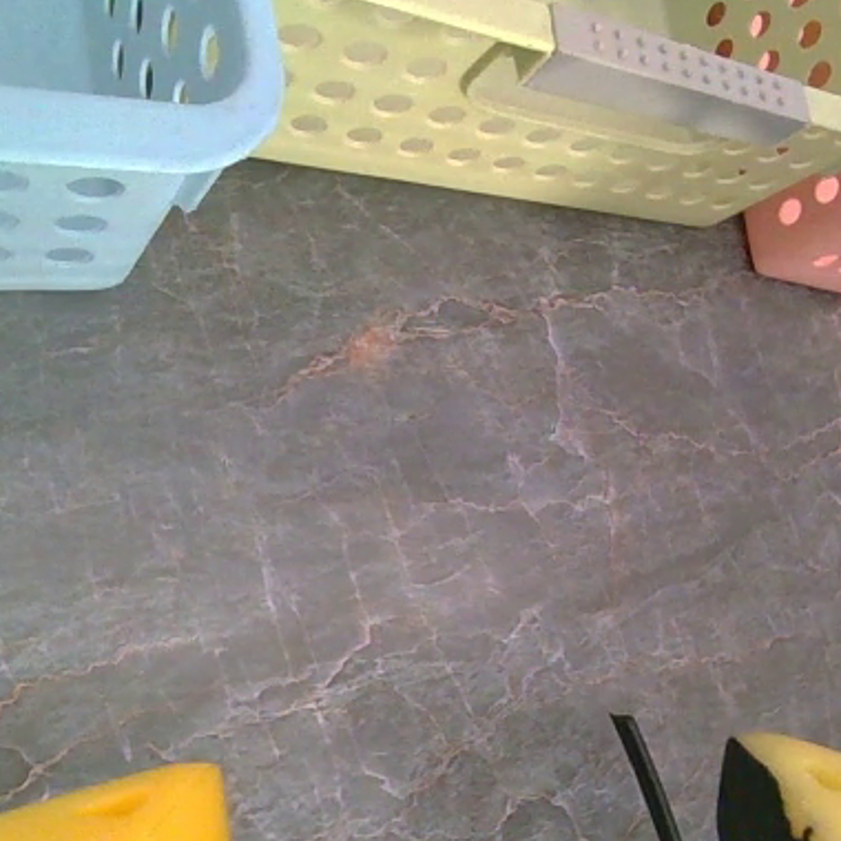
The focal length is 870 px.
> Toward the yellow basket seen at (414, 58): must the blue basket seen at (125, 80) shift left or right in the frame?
right
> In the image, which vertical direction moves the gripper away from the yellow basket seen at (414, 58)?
down
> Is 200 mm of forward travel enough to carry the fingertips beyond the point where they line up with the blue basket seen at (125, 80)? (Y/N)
Y
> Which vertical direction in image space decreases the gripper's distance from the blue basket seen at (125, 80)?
up
